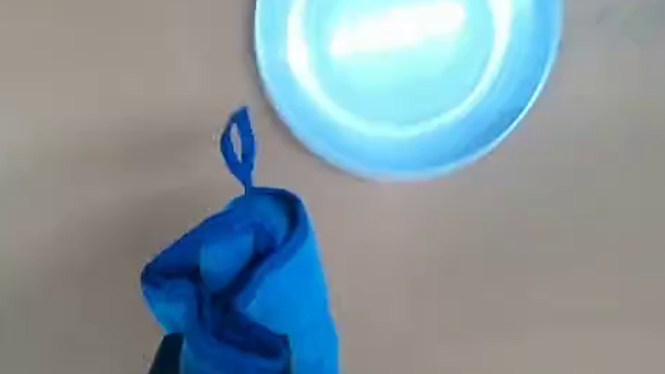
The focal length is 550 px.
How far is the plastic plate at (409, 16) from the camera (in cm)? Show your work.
Actual span ≈ 19.8 cm
Edge pixels: (255, 10), (561, 29)
Span in pixels = sqrt((561 - 255)^2 + (29 - 10)^2) = 307 px
Distance = focal length * actual span / span in pixels = 550 * 19.8 / 307 = 35.5 cm
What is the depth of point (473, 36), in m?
0.366
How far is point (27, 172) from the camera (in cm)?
39.1
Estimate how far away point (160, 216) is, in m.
0.396
